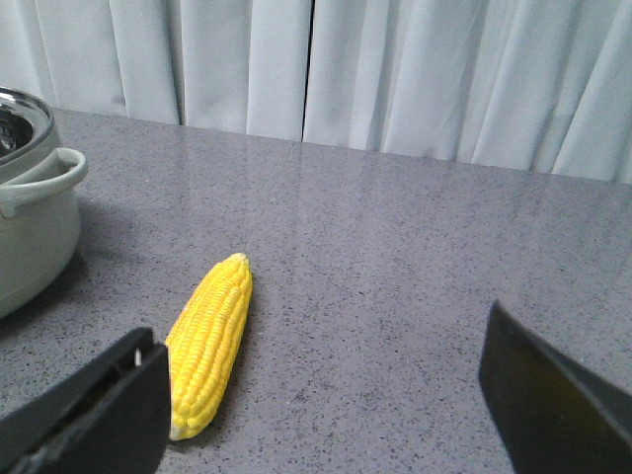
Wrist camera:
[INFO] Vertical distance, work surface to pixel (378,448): 0.0 cm
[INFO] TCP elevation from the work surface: 20.1 cm
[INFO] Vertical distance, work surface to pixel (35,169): 12.1 cm
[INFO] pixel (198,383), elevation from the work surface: 4.3 cm
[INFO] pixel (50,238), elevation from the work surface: 6.1 cm
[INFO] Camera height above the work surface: 28.9 cm
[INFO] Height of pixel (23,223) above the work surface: 8.7 cm
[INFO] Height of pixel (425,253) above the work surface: 0.0 cm
